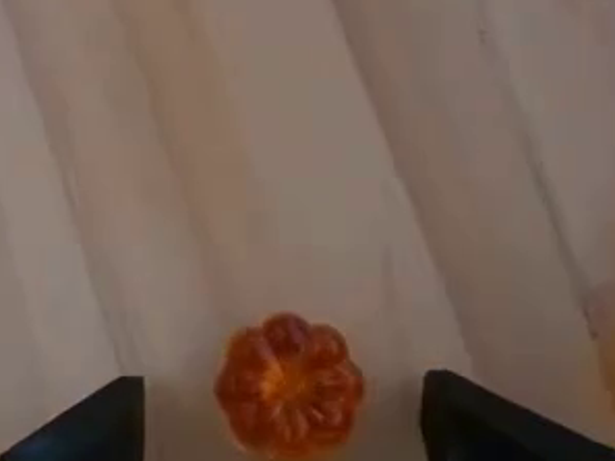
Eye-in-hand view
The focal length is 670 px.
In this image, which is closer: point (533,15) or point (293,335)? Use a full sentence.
In the comparison between point (533,15) and point (293,335), the closer to the camera is point (293,335).
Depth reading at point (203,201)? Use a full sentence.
Point (203,201) is at a depth of 12.2 cm.
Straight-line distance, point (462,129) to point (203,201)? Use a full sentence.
The real-world distance between point (462,129) and point (203,201) is approximately 4.8 cm.
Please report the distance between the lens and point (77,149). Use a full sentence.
Looking through the camera, point (77,149) is about 12.4 cm away.
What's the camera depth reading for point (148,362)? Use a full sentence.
The scene depth at point (148,362) is 11.5 cm.
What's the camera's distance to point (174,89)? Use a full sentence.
Point (174,89) has a depth from the camera of 12.7 cm.
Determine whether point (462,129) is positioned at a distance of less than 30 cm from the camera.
yes
